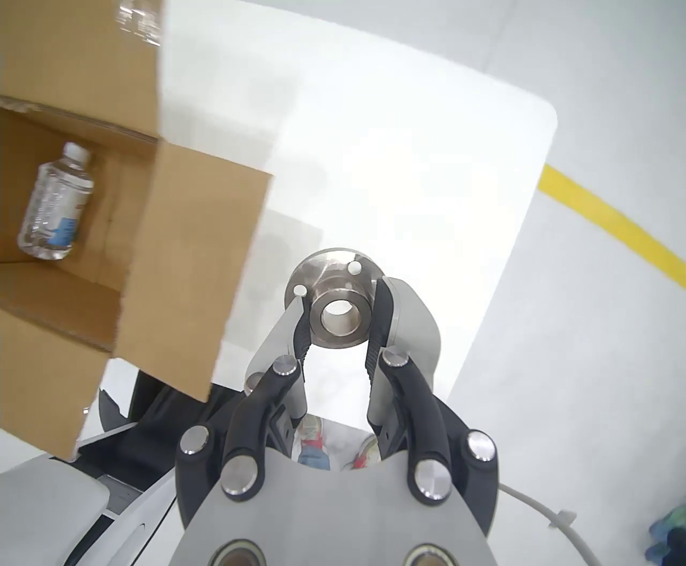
**Work out how far the spot at pixel (267, 44) is from the camera's viewpoint. (in cm) Leave out the unit.**
36.7

**The spot at pixel (173, 271) is how far from the camera, in cm? Leave out the unit.**
25.7

**Give me the depth of the spot at pixel (292, 84). (in cm) Leave out the unit.**
37.5

**State how much farther from the camera the spot at pixel (257, 77) is than the spot at pixel (203, 333). (in cm) Leave out the unit.**
11.5

